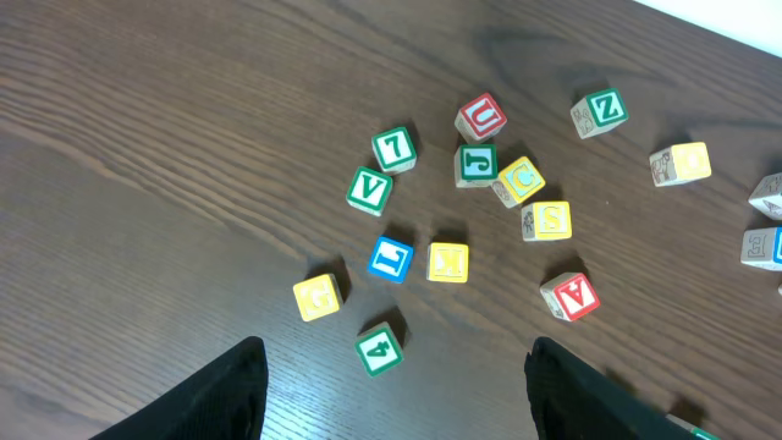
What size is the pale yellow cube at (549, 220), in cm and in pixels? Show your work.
Physical span ≈ 3.8 cm
Opposite edges: (521, 222), (569, 219)
Span in the image = √((569 - 521)² + (222 - 219)²) = 48 px
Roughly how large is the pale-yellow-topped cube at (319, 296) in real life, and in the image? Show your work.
Physical span ≈ 3.4 cm
Opposite edges: (297, 304), (338, 290)
Span in the image = √((338 - 297)² + (304 - 290)²) = 43 px
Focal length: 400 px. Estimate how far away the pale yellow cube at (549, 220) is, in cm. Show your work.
Depth = focal length · physical span / span in the image = 400 · 3.8 / 48 = 31.7 cm
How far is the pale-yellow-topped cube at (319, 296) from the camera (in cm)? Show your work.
Depth = focal length · physical span / span in the image = 400 · 3.4 / 43 = 31.6 cm
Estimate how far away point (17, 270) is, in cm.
34.1
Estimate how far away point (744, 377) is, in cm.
33.6
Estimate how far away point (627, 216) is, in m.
0.352
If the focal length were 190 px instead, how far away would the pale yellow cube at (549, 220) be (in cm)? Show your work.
Depth = focal length · physical span / span in the image = 190 · 3.8 / 48 = 15.0 cm
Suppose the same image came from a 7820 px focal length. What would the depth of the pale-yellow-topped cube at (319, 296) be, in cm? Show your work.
Depth = focal length · physical span / span in the image = 7820 · 3.4 / 43 = 618.3 cm
